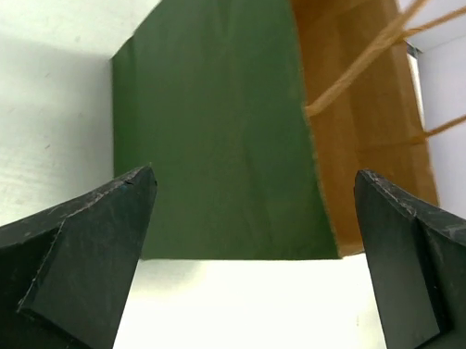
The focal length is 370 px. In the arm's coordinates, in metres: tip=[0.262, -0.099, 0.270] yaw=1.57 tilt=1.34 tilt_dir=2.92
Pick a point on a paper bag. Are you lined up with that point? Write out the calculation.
Paper bag: pixel (219, 74)
Where the gripper would land if lowered vertically: (66, 227)
Error right in the image ≈ 0.017 m
Error up in the image ≈ 0.078 m
Image right, in the arm's axes = (cos(yaw), sin(yaw)) = (cos(1.57), sin(1.57)) = (0.001, 1.000)
Image up, in the arm's axes = (-sin(yaw), cos(yaw)) = (-1.000, 0.001)
Move = error right * image right + error up * image up = 0.017 * (0.001, 1.000) + 0.078 * (-1.000, 0.001) = (-0.078, 0.017) m
New position = tip + move = (0.262, -0.099) + (-0.078, 0.017) = (0.184, -0.082) m
Length of the move = sqrt((-0.078)^2 + 0.017^2) = 0.080 m
Lined up (within 0.02 m)? 0.080 >= 0.02, so no
